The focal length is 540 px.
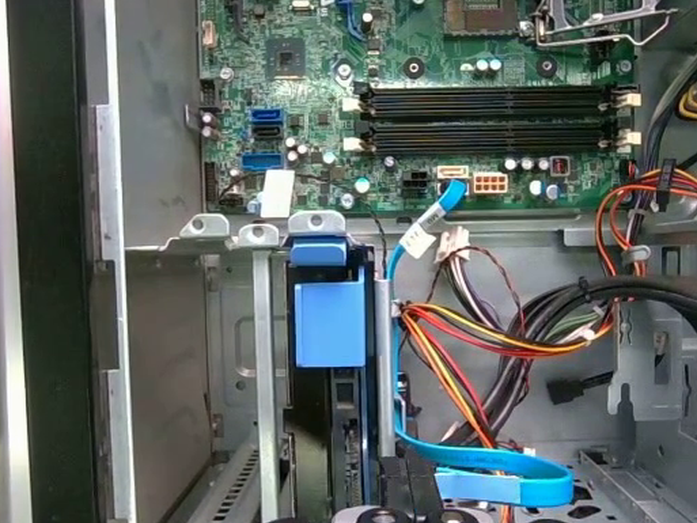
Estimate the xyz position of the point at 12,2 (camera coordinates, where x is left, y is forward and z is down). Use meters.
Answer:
(0.092, 0.152, -0.071)

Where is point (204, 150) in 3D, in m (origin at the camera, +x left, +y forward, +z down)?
(0.082, 0.311, -0.063)

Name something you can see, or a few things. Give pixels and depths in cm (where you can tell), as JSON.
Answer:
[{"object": "looped blue flat data cable", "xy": [483, 473]}, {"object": "disk", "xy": [332, 332], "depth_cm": 16.6}]

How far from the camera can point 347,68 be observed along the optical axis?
30.5cm

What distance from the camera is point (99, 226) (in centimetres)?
15.9

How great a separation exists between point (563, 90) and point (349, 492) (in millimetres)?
243

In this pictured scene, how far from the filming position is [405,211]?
1.025ft

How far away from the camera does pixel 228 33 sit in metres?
0.309

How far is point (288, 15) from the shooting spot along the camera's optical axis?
1.013 ft

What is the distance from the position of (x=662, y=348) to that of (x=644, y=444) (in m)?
0.073

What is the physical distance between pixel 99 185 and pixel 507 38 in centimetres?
24.1

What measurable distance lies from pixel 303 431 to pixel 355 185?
164mm

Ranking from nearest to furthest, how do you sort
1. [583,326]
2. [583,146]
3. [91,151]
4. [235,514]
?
[91,151]
[235,514]
[583,326]
[583,146]

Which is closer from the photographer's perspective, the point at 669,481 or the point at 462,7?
the point at 669,481

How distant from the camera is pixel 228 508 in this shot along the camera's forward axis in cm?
23.0

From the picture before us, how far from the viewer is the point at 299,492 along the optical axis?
0.171 m

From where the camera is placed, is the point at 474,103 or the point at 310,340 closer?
the point at 310,340

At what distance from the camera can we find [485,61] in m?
0.297
